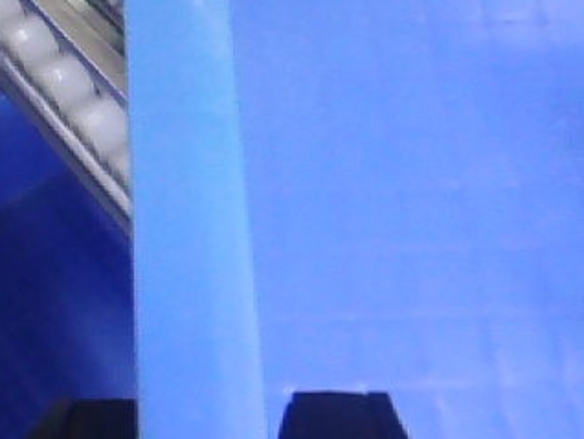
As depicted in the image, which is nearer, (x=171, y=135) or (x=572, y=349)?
(x=171, y=135)

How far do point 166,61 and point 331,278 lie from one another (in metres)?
0.164

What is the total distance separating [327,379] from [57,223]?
731 mm

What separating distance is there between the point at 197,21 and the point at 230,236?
34mm

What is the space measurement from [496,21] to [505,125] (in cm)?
4.2

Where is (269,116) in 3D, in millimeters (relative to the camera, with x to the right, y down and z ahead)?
(-8, -34, 298)

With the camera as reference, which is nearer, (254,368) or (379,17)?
(254,368)

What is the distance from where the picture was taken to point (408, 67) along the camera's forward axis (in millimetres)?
308

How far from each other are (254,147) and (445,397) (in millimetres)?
100

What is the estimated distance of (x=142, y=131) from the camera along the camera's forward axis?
117mm

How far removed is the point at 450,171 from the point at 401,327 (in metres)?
0.054

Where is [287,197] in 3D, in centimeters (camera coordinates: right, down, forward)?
(-0.1, -0.7, 28.8)

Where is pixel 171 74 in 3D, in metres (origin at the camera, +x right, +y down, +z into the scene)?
(-0.016, -0.020, 0.121)

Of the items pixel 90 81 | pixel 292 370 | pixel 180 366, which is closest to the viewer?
pixel 180 366

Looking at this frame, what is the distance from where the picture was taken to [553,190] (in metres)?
0.301

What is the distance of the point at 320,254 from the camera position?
282mm

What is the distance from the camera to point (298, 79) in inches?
11.87

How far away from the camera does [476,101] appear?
0.306 metres

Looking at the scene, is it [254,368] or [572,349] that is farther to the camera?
[572,349]

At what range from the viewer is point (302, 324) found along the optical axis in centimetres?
27.0

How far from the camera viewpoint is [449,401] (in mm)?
275

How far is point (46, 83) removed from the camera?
0.476 metres

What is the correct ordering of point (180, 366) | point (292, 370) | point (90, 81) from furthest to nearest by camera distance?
point (90, 81)
point (292, 370)
point (180, 366)
